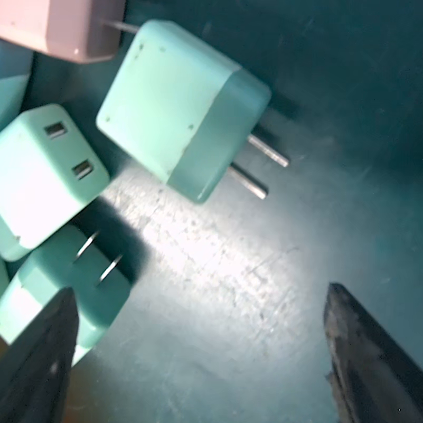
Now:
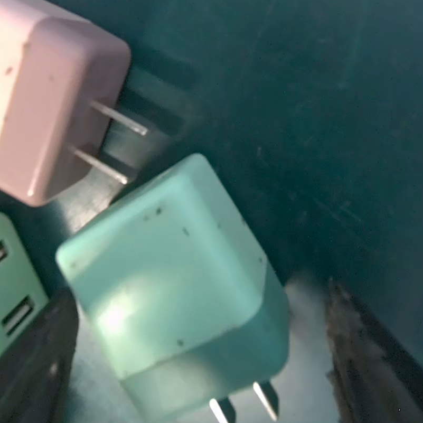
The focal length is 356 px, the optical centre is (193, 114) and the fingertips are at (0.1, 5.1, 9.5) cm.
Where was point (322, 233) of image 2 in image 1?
[297, 50]
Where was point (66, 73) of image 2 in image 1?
out of view
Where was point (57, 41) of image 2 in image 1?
out of view
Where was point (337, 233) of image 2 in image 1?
[308, 46]
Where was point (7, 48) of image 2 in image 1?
out of view
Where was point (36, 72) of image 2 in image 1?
out of view
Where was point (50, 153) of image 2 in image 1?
[85, 14]
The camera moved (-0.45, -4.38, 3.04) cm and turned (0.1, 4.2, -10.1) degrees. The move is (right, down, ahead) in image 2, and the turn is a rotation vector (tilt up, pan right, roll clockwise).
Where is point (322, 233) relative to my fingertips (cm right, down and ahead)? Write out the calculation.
In image 1: (297, 50)
Lens distortion: small, but non-square pixels can throw off triangulation
Depth by eye ≈ 9.4 cm
Right of the camera ≈ 3.4 cm
Down from the camera ≈ 2.9 cm
From the fingertips = (right, down, depth) - fingertips = (3.4, 2.9, 9.4) - (0.1, 5.1, 9.5) = (3.3, -2.2, -0.1) cm
Between the fingers? no
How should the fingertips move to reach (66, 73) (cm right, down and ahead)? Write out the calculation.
In image 1: out of view, so can't triangulate
Depth by eye ≈ 7.6 cm
Right of the camera = (x - centre x) · depth / focal length = (66 - 193) · 7.6 / 356 = -2.7 cm
Down from the camera = (y - centre y) · depth / focal length = (73 - 114) · 7.6 / 356 = -0.9 cm
From the fingertips = (right, down, depth) - fingertips = (-2.7, -0.9, 7.6) - (0.1, 5.1, 9.5) = (-2.8, -6.0, -1.9) cm
Between the fingers? no
